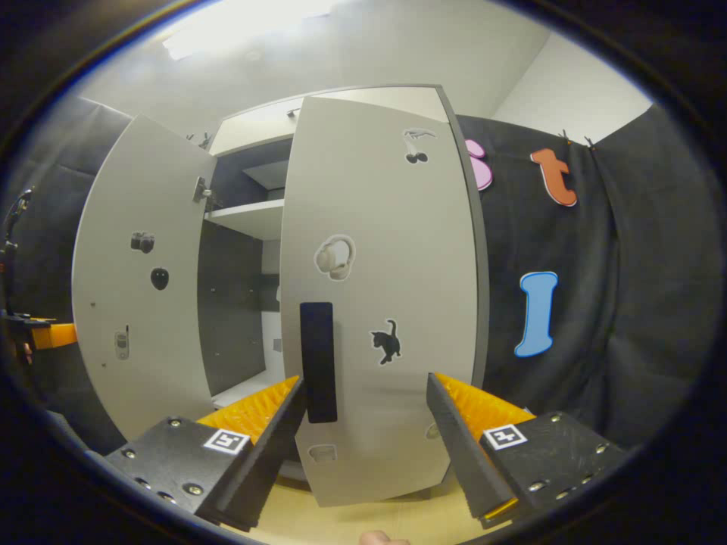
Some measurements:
how far is the point at (175, 177) from the point at (436, 107) in real life
[m] Just the number.
Answer: 0.57
The cabinet located at (248, 216) is how far from the camera (m)? Just the number.
Answer: 0.50
What is the depth separation between the point at (175, 177) and the point at (560, 297), the farther of the two (m)? Just the number.
Answer: 0.29
Say the depth of the point at (166, 319). [m] Just the number.
Answer: 0.34
